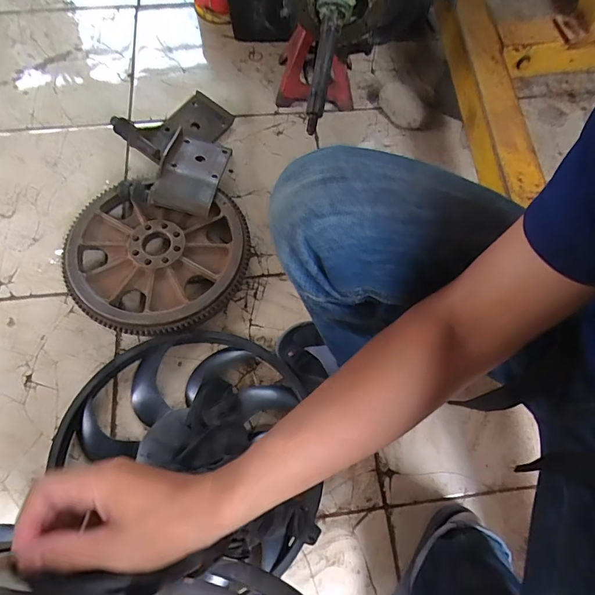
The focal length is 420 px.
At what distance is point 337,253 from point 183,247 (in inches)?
19.02

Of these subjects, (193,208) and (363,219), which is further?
(193,208)

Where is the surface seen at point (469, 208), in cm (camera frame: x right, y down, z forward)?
(13.3, -6.9, 32.2)

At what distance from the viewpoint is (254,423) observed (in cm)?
65.7

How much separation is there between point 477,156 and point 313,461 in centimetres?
66.8

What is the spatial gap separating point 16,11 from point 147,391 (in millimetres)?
977

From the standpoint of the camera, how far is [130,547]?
0.27 m

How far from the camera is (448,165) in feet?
2.92

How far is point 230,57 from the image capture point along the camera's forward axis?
96.1 centimetres

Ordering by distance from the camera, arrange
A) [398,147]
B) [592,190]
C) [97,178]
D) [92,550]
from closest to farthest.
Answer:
[592,190] < [92,550] < [97,178] < [398,147]

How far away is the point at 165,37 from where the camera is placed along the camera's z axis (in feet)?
3.22

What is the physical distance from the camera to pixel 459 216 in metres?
0.32

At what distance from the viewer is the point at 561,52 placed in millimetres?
788

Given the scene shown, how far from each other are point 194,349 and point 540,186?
62.3 centimetres

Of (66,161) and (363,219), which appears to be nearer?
(363,219)

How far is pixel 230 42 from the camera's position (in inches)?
38.13

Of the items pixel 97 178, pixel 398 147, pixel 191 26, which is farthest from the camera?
pixel 191 26

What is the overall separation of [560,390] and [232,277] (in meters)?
0.49

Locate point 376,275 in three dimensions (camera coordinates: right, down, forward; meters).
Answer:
(0.062, -0.017, 0.326)

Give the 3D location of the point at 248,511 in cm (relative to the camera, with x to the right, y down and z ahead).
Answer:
(-3.4, 15.1, 29.3)

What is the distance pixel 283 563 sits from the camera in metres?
0.56

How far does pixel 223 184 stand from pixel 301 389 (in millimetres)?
434
